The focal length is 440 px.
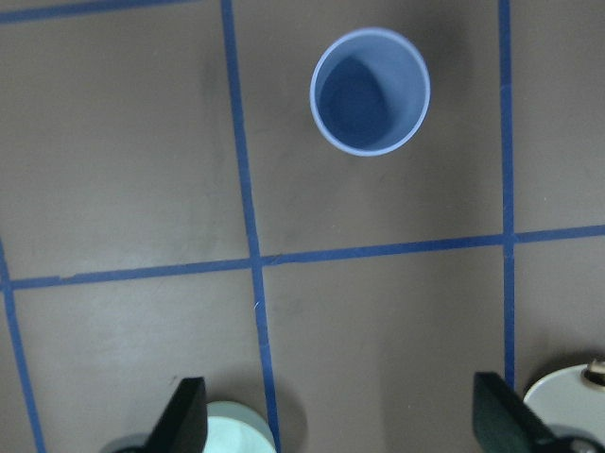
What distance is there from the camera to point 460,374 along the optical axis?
43.1cm

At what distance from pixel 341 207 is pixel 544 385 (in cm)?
26.3

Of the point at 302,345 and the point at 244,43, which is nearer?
the point at 244,43

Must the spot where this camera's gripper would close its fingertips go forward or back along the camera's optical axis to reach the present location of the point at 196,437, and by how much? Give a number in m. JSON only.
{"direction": "back", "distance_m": 0.028}

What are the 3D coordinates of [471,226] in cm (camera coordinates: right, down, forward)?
(15.4, 0.0, 40.5)

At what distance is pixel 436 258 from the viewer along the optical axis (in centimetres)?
41.1

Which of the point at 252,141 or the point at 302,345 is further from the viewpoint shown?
the point at 302,345

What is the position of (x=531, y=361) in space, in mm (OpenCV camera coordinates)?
(221, 132, 427)

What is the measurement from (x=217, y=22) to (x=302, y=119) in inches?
4.32

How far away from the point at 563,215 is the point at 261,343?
307mm

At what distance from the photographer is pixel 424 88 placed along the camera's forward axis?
28.7 centimetres

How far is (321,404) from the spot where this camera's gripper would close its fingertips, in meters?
0.30

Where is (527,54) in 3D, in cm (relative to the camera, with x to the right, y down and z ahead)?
(19.2, -14.9, 37.7)

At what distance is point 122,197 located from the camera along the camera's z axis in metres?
0.41

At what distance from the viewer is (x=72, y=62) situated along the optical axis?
0.39 m

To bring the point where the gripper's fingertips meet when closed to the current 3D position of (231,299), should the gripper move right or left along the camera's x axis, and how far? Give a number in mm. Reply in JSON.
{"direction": "left", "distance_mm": 82}

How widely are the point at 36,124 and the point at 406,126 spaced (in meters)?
0.33

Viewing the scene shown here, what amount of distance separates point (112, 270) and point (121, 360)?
93mm

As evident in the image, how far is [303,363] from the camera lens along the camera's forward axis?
433 millimetres

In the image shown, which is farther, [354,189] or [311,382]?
[311,382]

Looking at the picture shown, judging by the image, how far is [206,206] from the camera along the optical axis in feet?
1.34

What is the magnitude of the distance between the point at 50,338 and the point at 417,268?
0.36 metres

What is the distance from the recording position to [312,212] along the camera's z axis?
1.334ft

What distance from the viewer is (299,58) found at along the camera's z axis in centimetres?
38.2

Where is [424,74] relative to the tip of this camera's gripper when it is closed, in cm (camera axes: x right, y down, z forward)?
(6.6, -15.7, 12.4)
